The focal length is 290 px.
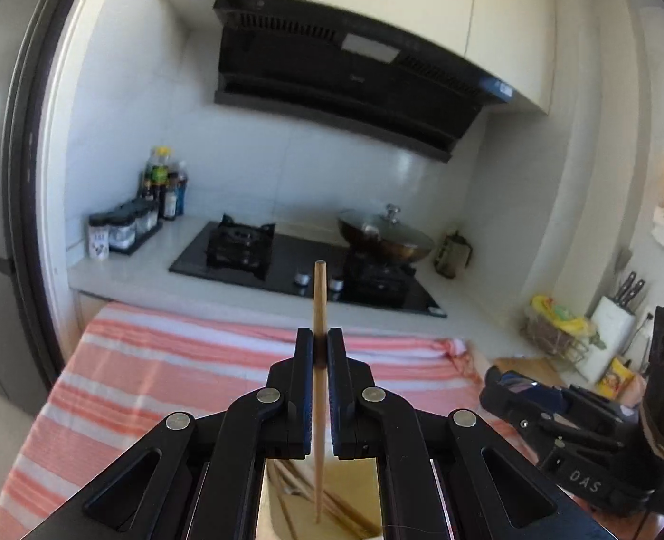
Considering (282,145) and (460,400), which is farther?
(282,145)

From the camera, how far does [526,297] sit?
81.3cm

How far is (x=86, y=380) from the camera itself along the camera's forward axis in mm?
326

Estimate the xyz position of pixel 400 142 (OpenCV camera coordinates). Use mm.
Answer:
(247, -450, 958)

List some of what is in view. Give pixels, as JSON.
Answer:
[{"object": "cream utensil holder", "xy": [267, 518]}, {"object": "single wooden chopstick", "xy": [318, 376]}]

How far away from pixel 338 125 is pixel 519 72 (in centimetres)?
65.2

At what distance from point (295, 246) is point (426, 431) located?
920 millimetres

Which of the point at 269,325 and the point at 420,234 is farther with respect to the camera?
the point at 420,234

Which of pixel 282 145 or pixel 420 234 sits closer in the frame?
pixel 420 234

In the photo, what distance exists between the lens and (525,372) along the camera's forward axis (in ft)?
1.86

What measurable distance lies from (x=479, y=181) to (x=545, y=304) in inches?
22.86

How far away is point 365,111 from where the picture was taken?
0.87 meters

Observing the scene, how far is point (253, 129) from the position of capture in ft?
3.09

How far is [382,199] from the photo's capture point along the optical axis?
1.12 metres

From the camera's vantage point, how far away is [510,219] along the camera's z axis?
0.89m

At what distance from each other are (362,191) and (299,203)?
243 mm

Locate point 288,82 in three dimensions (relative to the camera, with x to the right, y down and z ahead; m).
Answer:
(-0.130, -0.580, 0.772)

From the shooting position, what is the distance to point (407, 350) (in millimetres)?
640
